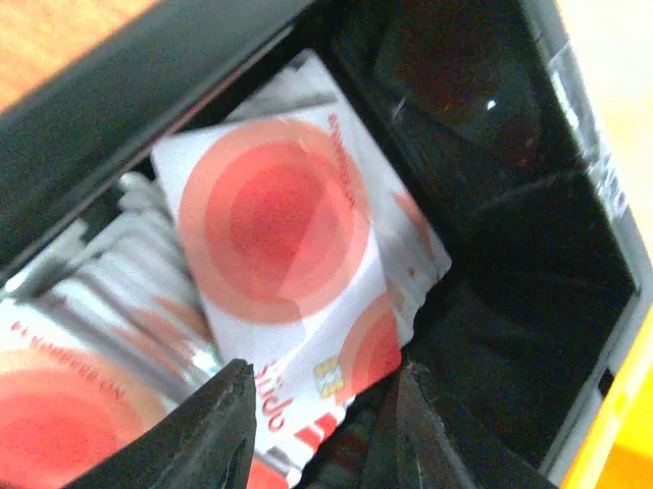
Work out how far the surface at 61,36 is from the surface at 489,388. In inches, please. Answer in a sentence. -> The surface at 61,36 and the surface at 489,388 sit about 5.8 in from each other.
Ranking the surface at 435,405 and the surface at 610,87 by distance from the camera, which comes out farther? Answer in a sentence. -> Of the pair the surface at 435,405 and the surface at 610,87, the one farther out is the surface at 610,87.
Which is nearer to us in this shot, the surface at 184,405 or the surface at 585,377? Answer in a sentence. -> Of the surface at 184,405 and the surface at 585,377, the lower depth value goes to the surface at 184,405.
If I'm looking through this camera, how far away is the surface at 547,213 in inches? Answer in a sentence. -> The distance from the camera to the surface at 547,213 is 4.2 in.
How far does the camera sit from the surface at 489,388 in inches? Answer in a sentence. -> The surface at 489,388 lies at roughly 4.4 in from the camera.
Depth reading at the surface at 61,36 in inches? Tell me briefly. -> The depth of the surface at 61,36 is 3.9 in.
